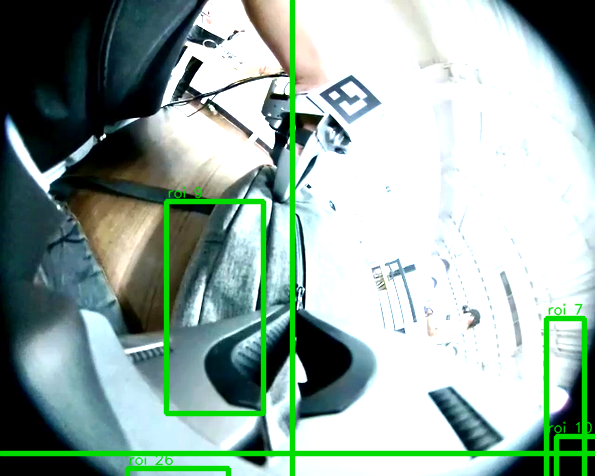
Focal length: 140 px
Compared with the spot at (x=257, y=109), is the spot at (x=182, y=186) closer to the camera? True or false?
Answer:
true
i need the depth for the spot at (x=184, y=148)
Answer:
0.2 m
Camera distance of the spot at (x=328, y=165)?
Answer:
2.4 m
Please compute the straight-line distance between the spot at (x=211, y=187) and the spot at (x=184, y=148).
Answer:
0.1 m
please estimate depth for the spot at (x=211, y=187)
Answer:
0.2 m
